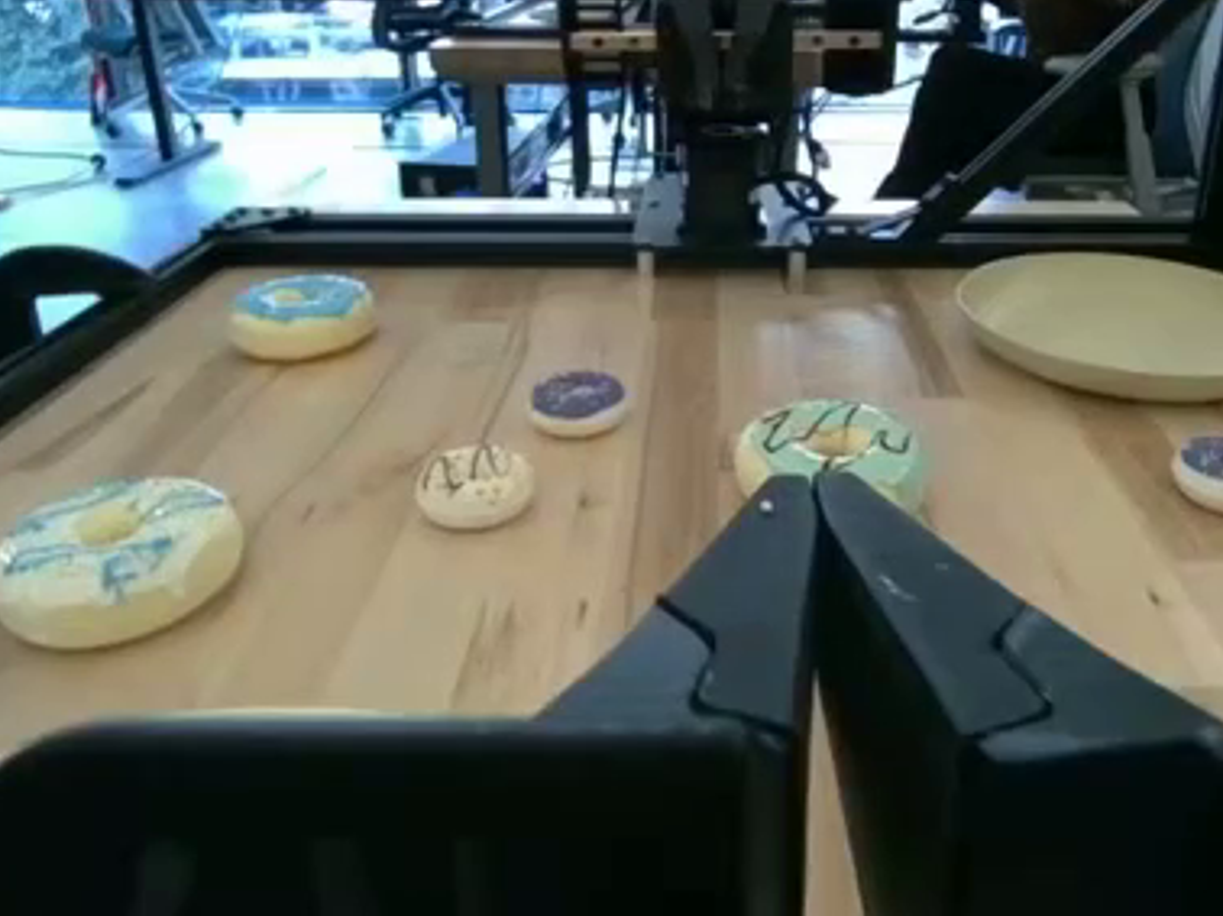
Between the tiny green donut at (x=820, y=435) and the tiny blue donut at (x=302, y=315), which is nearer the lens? the tiny green donut
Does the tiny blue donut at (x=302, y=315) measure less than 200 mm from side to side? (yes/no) yes
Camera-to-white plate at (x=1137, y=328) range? 626 mm
